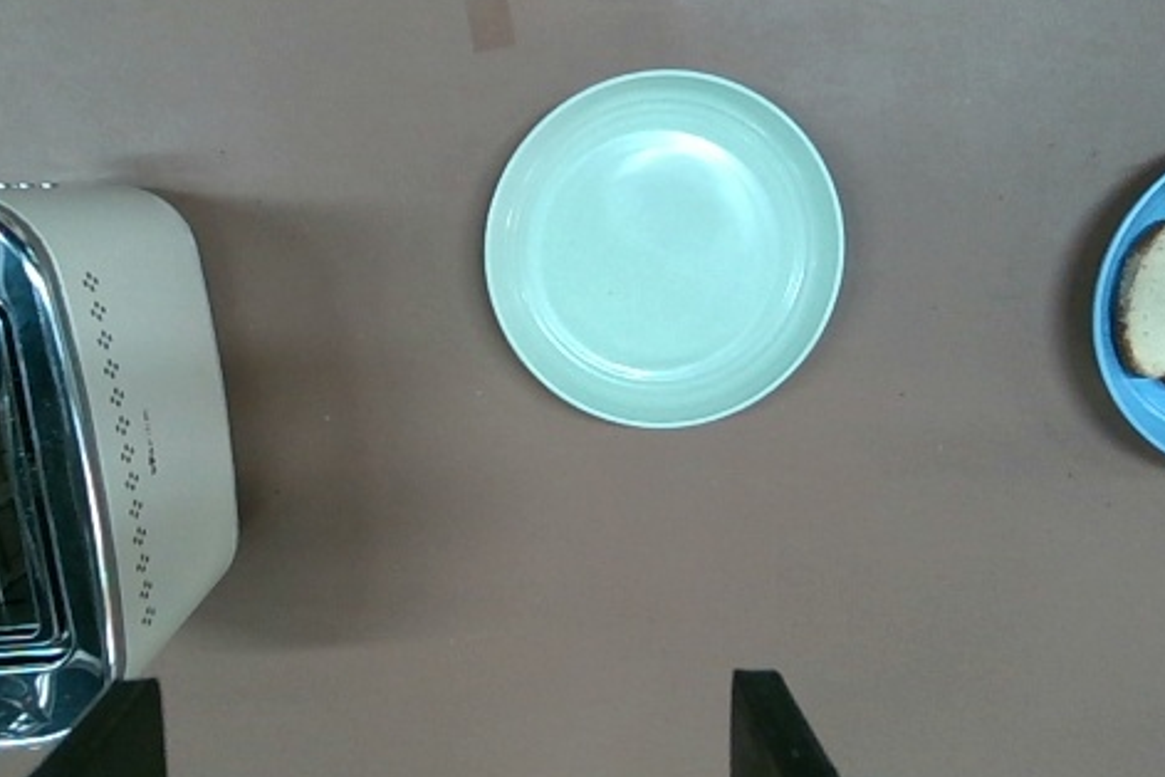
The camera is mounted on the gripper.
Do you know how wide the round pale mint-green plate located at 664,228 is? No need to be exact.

8 inches

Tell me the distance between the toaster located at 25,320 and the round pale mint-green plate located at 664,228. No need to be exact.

13 inches

